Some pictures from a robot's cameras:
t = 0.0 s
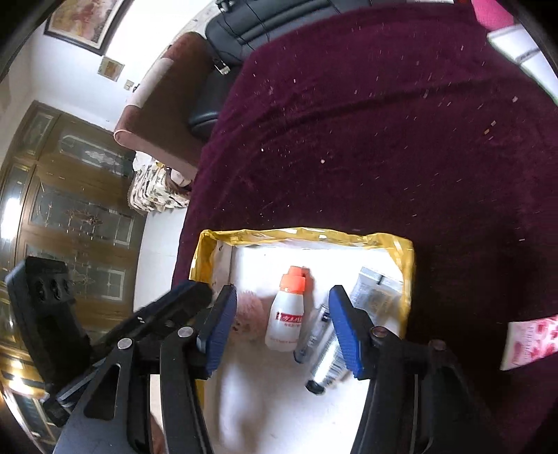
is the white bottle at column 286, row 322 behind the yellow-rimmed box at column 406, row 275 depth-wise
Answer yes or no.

Yes

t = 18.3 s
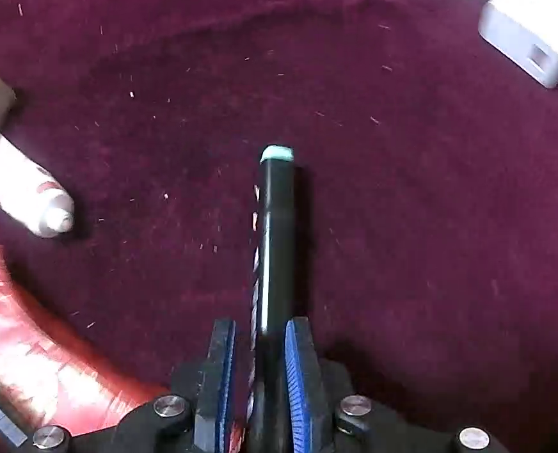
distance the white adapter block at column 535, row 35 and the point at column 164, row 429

About 23.3 cm.

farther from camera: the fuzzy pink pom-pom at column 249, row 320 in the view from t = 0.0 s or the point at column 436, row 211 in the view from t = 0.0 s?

It would be the fuzzy pink pom-pom at column 249, row 320 in the view from t = 0.0 s.

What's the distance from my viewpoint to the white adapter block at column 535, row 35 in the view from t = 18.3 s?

The depth is 15.9 cm.

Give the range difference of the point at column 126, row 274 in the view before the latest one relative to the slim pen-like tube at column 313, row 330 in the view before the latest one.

Roughly 210.4 cm.

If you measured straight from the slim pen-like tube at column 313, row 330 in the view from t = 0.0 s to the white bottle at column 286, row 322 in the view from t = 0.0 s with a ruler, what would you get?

Close to 2.3 cm.

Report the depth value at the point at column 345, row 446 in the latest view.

Estimated at 7.2 cm.

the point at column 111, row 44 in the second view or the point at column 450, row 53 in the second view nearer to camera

Going with the point at column 450, row 53 in the second view.

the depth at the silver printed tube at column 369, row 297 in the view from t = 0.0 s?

It's roughly 13.6 cm from the lens.

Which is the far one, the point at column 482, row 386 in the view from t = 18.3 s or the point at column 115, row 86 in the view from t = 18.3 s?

The point at column 115, row 86 in the view from t = 18.3 s is deeper.

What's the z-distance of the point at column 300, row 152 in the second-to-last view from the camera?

21.3 cm from the camera.

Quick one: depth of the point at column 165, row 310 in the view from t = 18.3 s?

That's 16.6 cm.

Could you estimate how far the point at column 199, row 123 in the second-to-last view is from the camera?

Maybe 100.2 cm.

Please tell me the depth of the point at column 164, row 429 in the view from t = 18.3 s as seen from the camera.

I'd say 6.9 cm.

